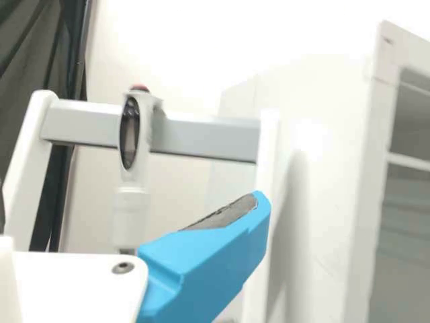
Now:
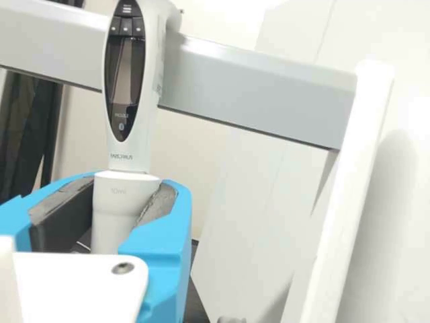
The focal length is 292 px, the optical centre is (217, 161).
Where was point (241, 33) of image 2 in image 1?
[219, 112]
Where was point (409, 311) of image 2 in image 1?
[319, 254]
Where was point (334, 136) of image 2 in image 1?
[253, 153]
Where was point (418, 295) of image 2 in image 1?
[321, 240]
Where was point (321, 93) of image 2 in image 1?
[242, 131]
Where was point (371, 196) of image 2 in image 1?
[292, 191]
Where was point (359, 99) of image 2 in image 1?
[263, 131]
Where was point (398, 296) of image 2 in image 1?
[313, 247]
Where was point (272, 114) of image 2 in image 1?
[217, 146]
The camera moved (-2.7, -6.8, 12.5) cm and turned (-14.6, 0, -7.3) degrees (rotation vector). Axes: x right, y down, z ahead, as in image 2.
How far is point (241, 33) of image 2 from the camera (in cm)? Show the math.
In image 1: (219, 112)
Lens distortion: small
Without the rotation = (219, 112) rotated by (14.6, 0, 7.3) degrees = (231, 31)
Parallax in x = 231 - 241 = -10 px
Pixels from centre = 231 - 217 = 14 px
Depth = (focal length × move right - pixels from centre × move ahead) / parallax = (292 × (-2.7) - 14 × 12.5) / (-10) = (-788.4 - 175) / (-10) = -963.4 / (-10) = 96.3 cm
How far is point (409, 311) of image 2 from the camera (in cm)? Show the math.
In image 1: (319, 254)
Lens distortion: small
Without the rotation = (319, 254) rotated by (14.6, 0, 7.3) degrees = (306, 188)
Parallax in y = 188 - 311 = -123 px
Pixels from centre = 188 - 161 = 27 px
Depth = (focal length × move down - pixels from centre × move ahead) / parallax = (292 × (-6.8) - 27 × 12.5) / (-123) = (-1985.6 - 337.5) / (-123) = -2323.1 / (-123) = 18.9 cm
